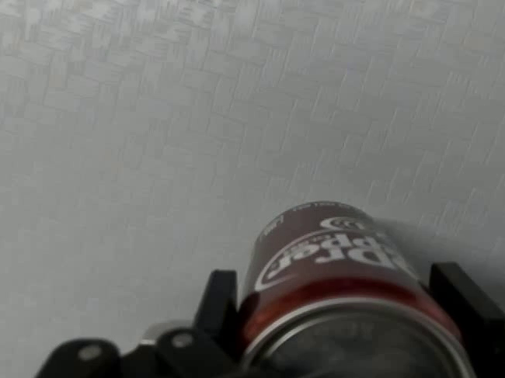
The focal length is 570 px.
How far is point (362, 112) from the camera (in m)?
0.23
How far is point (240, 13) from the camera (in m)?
0.23
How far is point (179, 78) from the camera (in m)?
0.24
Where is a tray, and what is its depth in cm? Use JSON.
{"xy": [34, 136], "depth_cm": 25.7}
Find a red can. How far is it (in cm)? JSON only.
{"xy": [349, 334], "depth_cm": 12.7}
